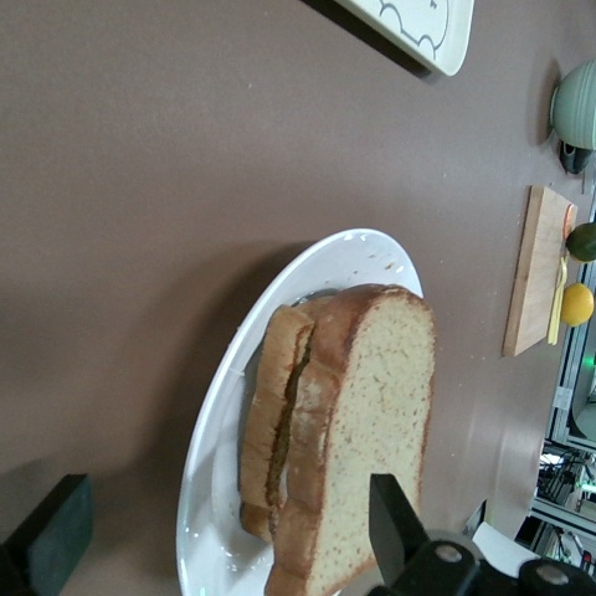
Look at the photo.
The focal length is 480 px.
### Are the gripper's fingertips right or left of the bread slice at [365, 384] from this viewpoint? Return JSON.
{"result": "left"}

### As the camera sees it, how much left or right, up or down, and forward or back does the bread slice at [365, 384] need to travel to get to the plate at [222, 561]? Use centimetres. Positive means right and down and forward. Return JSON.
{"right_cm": -6.3, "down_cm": 8.9, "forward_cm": 2.2}

